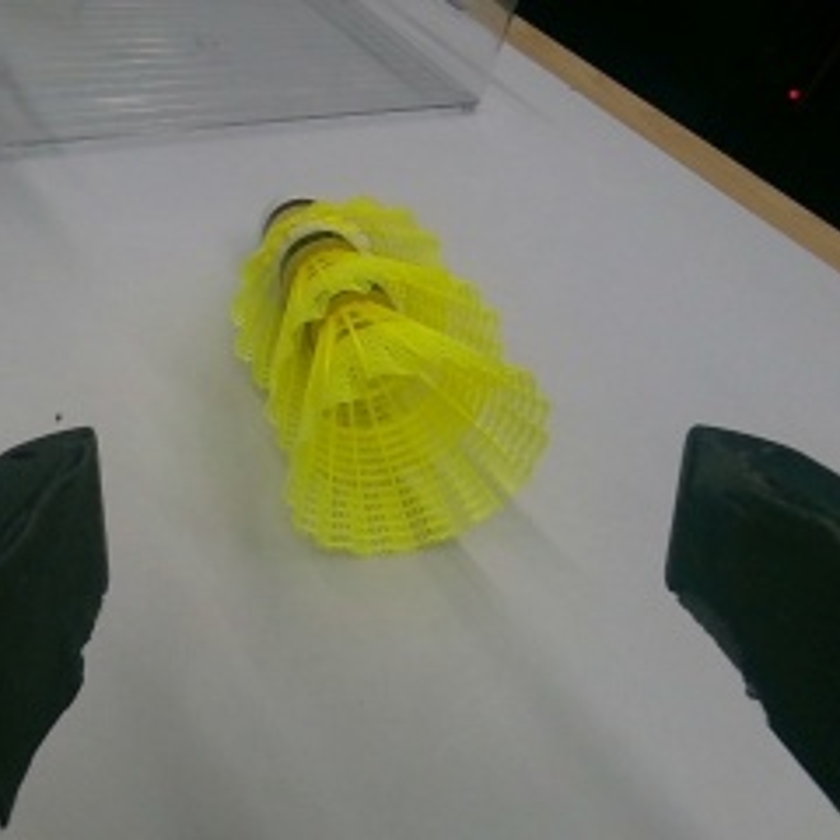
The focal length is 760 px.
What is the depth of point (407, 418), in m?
0.21
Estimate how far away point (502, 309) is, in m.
0.28
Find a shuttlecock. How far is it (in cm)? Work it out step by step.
Location: (407, 414)
Edge pixels: (337, 206), (445, 538)
Span in the image = sqrt((445 - 337)^2 + (538 - 206)^2) = 349 px
Real span: about 9.9 cm
Distance from the camera = focal length * real span / span in the image = 760 * 9.9 / 349 = 21.6 cm
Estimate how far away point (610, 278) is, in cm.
31.7
